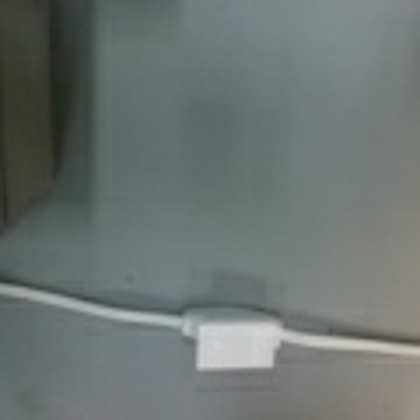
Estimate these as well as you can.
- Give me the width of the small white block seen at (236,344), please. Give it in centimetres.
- I'd estimate 3.3 cm.
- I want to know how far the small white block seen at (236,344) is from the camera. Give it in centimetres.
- Maybe 29.6 cm.
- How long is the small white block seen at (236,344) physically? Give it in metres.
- That's around 0.049 m.
